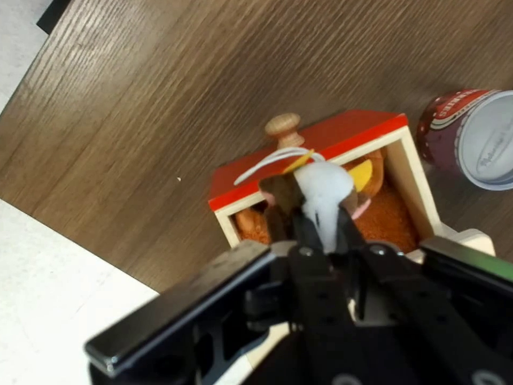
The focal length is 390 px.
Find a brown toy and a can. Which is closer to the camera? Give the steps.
Brown toy: at (285, 194), depth: about 17.2 cm
Can: at (508, 140), depth: about 26.2 cm
Comparison: 17.2 < 26.2
Closer to the camera: brown toy
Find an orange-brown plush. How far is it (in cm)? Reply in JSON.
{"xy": [387, 224], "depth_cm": 24.3}
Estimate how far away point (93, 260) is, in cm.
105.4
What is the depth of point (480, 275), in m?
0.11
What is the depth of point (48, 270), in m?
1.05
